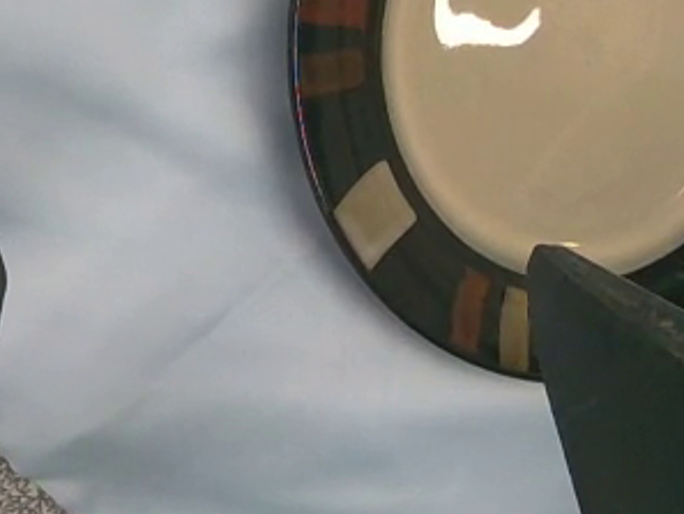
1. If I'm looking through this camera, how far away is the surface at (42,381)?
about 271 millimetres
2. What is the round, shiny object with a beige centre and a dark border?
A plate
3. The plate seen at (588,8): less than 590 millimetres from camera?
yes
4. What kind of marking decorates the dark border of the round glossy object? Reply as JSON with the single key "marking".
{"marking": "coloured four-sided patches"}
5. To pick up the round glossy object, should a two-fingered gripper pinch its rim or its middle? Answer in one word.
Rim
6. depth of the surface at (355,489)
about 323 millimetres
